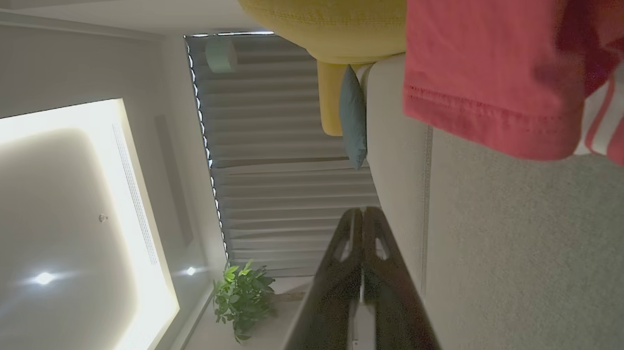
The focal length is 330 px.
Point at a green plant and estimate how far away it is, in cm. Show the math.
Pixel: (242, 300)
Endpoints: (217, 322), (266, 275)
Size in pixels = √((266 − 217)² + (322 − 275)²) = 68 px
Real size ≈ 76.1 cm
Distance = focal length × real size / size in pixels = 330 × 76.1 / 68 = 369.3 cm
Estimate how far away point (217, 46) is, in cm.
331.8
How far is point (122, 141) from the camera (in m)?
2.66
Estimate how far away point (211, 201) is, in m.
4.00
